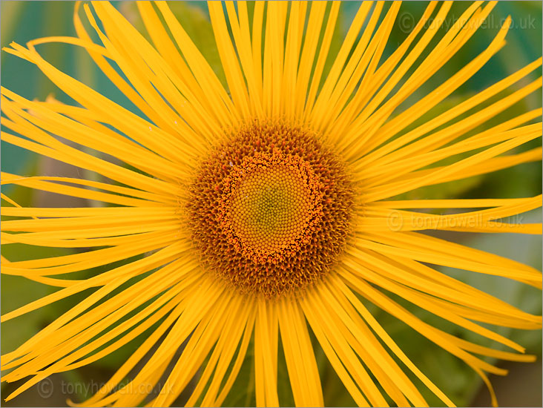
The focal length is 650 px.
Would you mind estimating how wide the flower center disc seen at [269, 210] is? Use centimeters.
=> 3.9 centimetres
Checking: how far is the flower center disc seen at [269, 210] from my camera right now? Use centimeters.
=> 14.9 centimetres
